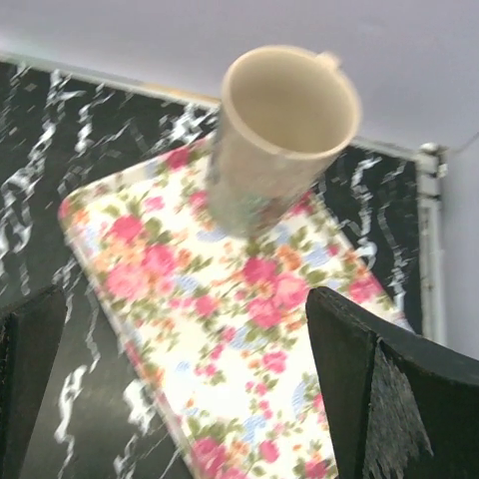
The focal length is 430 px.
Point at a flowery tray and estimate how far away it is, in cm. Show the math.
Position in the image: (201, 289)
Edge pixels: (136, 371), (353, 252)
Span in the image = √((353 - 136)² + (371 - 252)²) = 247 px
True span ≈ 21.5 cm
Depth = focal length × true span / span in the image = 430 × 21.5 / 247 = 37.4 cm
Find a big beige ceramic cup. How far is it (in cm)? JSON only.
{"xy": [288, 97], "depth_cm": 31.9}
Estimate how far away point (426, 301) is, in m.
0.401
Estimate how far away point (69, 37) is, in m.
0.424
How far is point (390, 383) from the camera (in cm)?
8.4
